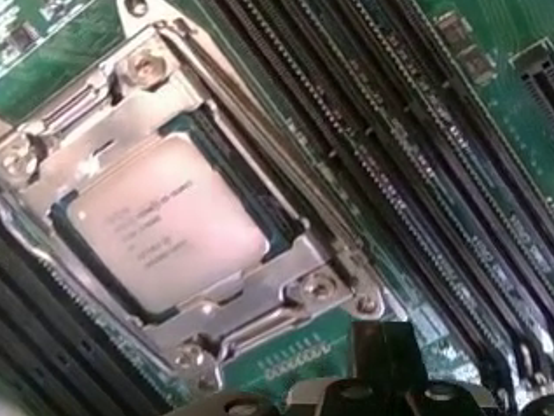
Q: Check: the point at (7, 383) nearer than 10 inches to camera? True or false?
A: True
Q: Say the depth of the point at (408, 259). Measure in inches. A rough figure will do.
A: 7 inches
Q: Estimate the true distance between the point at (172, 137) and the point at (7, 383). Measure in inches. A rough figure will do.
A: 4 inches
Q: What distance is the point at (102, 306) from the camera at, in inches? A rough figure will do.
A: 8 inches
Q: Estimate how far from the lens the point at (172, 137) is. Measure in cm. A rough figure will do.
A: 16 centimeters
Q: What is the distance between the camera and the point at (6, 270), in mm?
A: 198 millimeters
